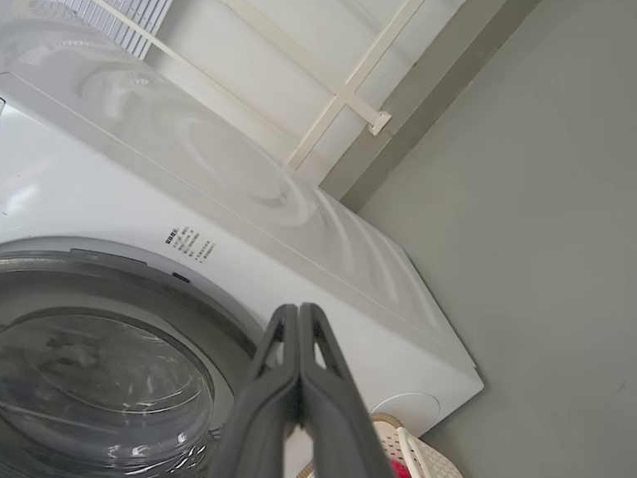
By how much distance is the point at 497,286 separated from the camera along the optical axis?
29.05 inches

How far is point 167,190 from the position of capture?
0.420m

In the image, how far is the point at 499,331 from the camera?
67.7 cm

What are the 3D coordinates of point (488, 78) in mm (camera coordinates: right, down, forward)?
(462, -438, 1192)

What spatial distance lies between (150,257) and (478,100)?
40.58 inches

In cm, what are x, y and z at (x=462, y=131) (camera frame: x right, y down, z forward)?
(37.8, -28.3, 114.4)

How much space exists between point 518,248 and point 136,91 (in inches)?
27.04

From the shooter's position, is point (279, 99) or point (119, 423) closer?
point (119, 423)

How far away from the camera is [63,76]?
463mm

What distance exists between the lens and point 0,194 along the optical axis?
1.289 feet

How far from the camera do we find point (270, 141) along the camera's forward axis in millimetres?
1486

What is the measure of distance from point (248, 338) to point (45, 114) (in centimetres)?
30.5

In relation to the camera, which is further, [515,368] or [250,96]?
[250,96]

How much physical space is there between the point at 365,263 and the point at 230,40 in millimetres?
1018

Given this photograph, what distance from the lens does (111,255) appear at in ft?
1.356

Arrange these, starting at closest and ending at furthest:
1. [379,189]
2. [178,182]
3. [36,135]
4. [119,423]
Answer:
1. [36,135]
2. [178,182]
3. [119,423]
4. [379,189]

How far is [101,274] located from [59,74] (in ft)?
0.813

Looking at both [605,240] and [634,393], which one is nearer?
[634,393]

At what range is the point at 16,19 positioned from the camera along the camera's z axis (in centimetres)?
51.0

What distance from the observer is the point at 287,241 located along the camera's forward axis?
529 millimetres

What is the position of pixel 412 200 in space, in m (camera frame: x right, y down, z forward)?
(0.256, -0.105, 1.161)

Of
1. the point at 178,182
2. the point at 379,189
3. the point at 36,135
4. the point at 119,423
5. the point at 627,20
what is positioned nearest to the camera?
the point at 36,135

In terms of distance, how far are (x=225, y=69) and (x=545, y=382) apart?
4.225 feet
